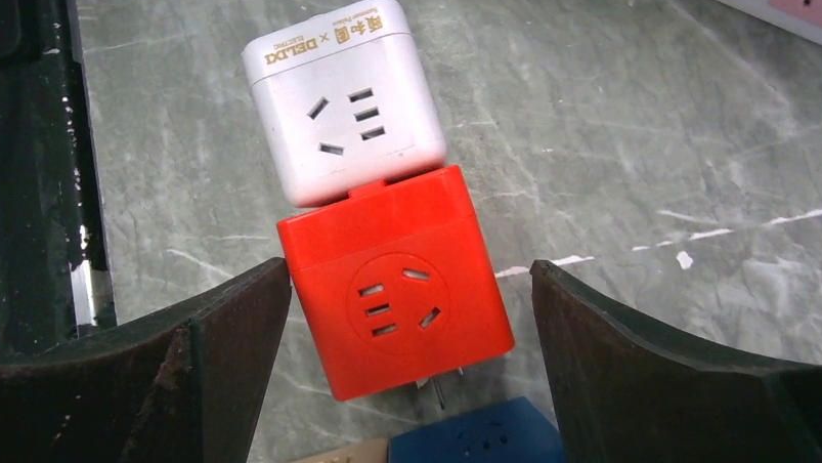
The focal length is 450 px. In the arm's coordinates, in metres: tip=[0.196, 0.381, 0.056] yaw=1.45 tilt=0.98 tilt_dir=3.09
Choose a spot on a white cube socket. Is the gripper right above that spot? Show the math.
White cube socket: at (335, 73)
Where the gripper would land: (408, 270)
Gap right in the picture: about -0.021 m
Gap up in the picture: about 0.063 m
Picture right, in the arm's axes = (cos(yaw), sin(yaw)) = (cos(1.45), sin(1.45)) = (0.121, 0.993)
Picture up, in the arm's axes = (-sin(yaw), cos(yaw)) = (-0.993, 0.121)
Move = gap right * picture right + gap up * picture up = -0.021 * (0.121, 0.993) + 0.063 * (-0.993, 0.121) = (-0.065, -0.013) m
Target = tip + move = (0.196, 0.381) + (-0.065, -0.013) = (0.131, 0.368) m
Length of the move = sqrt((-0.065)^2 + (-0.013)^2) = 0.066 m
Lined up (within 0.02 m)? 0.066 >= 0.02, so no
